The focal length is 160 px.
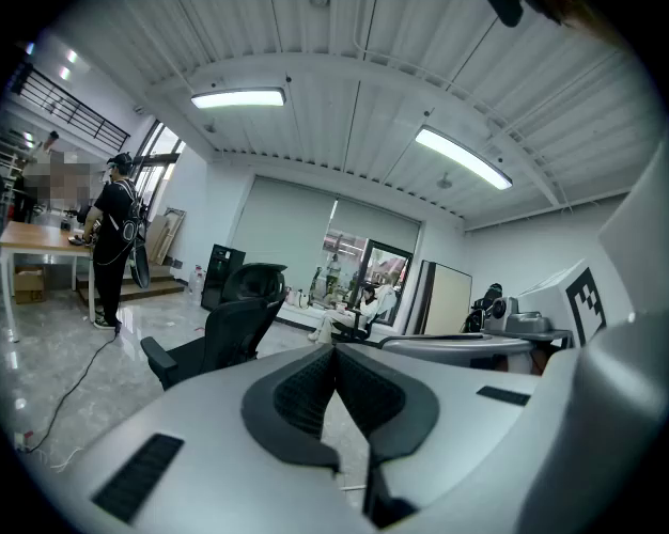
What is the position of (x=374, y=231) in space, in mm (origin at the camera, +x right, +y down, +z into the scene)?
(814, -728, 3187)

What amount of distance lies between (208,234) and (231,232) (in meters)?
0.511

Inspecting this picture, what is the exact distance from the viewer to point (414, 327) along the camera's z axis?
2.795m

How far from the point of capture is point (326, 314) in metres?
2.520

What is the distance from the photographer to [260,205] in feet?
9.894

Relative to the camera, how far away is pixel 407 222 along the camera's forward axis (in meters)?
3.231

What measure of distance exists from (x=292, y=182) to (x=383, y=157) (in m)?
1.870

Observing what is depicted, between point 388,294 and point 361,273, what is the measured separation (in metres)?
0.871

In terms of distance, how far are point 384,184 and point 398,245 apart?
1256 mm

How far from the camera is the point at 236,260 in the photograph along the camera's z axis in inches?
95.96

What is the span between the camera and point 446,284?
265.4cm

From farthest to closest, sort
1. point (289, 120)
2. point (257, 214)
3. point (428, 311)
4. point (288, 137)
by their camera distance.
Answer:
point (257, 214), point (428, 311), point (288, 137), point (289, 120)

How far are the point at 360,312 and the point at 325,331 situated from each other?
663mm

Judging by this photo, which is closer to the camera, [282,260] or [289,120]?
[289,120]

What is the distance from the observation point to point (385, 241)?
3206 millimetres

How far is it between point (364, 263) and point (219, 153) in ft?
13.237

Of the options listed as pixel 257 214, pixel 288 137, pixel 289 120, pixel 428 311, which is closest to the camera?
pixel 289 120

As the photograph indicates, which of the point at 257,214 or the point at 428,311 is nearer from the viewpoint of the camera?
the point at 428,311

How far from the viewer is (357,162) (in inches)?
95.35

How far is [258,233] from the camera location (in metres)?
3.016

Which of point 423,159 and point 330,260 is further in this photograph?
point 330,260

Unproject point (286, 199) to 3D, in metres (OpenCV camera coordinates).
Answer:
(-0.961, -1.377, 3.053)

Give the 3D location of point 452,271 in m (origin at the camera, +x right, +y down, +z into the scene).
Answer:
(2.252, 0.097, 2.697)
